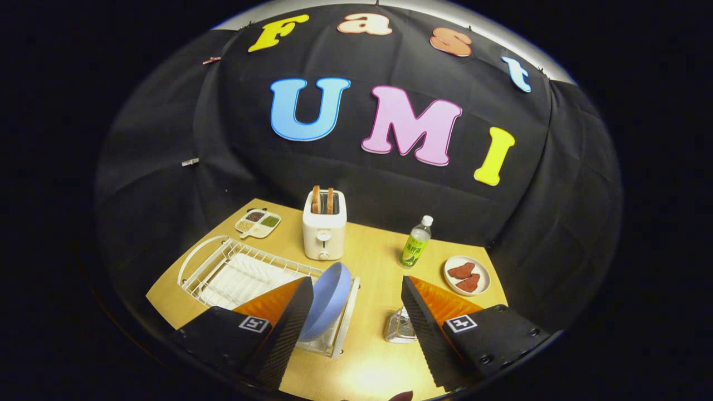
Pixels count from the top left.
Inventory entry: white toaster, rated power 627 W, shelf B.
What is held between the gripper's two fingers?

Nothing, the fingers are open.

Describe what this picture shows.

A fisheye view past two gripper fingers shows a wooden table with a white toaster, a dish rack, a green drink bottle and a plate of food, in front of a black curtain with colourful letters.

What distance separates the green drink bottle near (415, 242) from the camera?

49.4 centimetres.

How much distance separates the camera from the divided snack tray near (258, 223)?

61.3 centimetres.

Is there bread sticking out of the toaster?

Yes, slices of bread are sticking out of the top of the toaster.

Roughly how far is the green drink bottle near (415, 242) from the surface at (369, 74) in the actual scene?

70.2 centimetres.

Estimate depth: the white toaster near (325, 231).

46.5 centimetres.

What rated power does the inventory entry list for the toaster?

The entry lists a rated power of 627 W.

